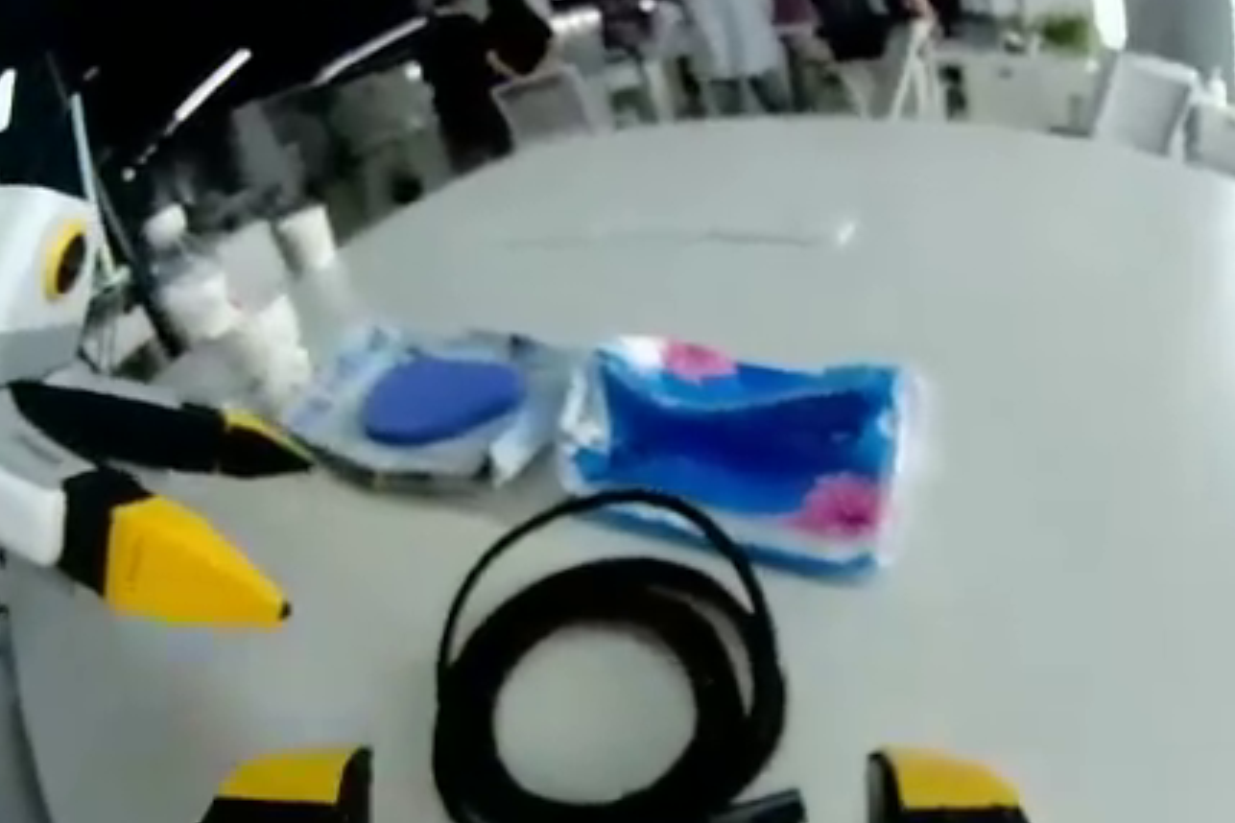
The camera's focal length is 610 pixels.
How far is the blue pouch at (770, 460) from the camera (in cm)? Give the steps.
Physical size ≈ 13.1 cm
Edges: (563, 435), (892, 475)
Size in pixels = √((892 − 563)² + (475 − 435)²) = 331 px
Depth = focal length × physical size / size in pixels = 610 × 13.1 / 331 = 24.1 cm
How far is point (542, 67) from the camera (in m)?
2.60
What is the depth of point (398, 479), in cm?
28.5
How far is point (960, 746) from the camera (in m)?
0.14
